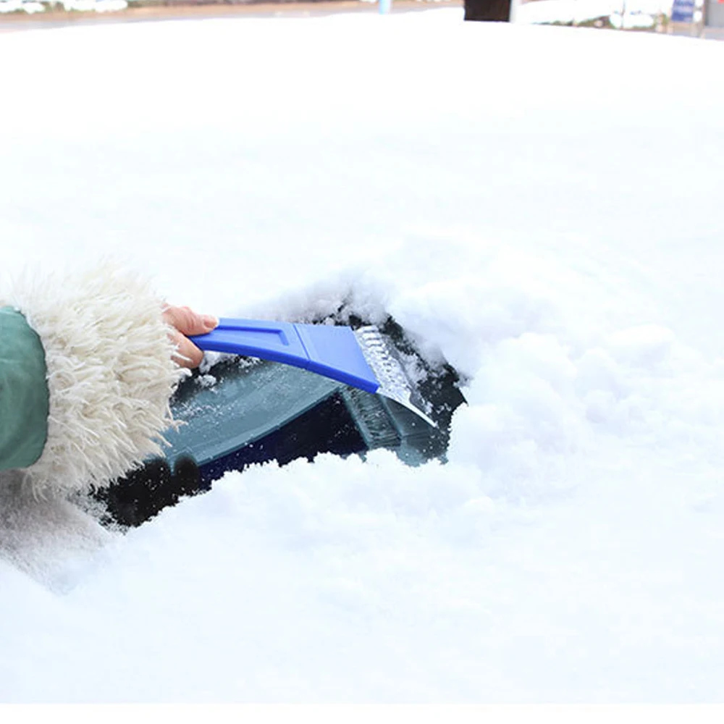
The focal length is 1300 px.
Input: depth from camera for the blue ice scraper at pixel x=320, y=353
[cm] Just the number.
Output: 107.1
